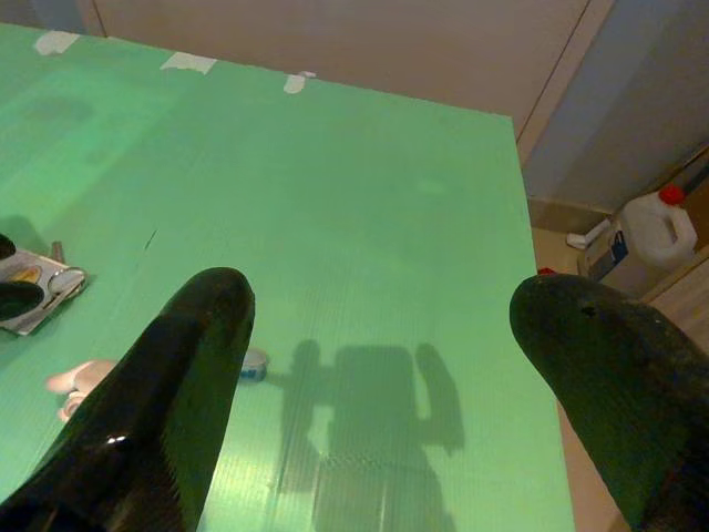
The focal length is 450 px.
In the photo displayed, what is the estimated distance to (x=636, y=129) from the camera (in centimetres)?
84.6

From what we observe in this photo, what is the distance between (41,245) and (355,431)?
0.766 ft

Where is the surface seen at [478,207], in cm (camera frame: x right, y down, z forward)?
(10.4, -4.5, 37.4)

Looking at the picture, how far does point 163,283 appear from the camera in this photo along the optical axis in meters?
0.285

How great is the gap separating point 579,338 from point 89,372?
230 mm

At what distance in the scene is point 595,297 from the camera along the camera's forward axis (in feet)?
0.257

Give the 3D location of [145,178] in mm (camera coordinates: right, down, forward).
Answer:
(-161, -64, 344)

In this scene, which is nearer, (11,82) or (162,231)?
(162,231)

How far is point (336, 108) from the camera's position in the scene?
17.33 inches

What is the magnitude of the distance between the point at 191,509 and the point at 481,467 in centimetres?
21.0

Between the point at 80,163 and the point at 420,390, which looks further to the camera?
the point at 80,163

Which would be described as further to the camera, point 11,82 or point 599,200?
point 599,200

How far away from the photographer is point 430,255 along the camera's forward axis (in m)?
0.333

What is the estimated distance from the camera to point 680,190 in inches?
34.43

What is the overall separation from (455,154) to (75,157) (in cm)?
32.2

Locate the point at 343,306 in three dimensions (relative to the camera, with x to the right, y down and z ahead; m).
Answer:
(-0.007, 0.030, 0.294)

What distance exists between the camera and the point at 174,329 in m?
0.073

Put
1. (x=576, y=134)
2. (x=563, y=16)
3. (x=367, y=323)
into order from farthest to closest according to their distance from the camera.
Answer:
1. (x=576, y=134)
2. (x=563, y=16)
3. (x=367, y=323)

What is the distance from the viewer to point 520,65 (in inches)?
30.93

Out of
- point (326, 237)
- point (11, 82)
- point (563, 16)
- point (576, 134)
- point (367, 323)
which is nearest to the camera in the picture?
point (367, 323)

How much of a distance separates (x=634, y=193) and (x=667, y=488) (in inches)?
41.47

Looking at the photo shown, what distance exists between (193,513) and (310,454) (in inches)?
6.81

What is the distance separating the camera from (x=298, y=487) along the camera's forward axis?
0.224 meters
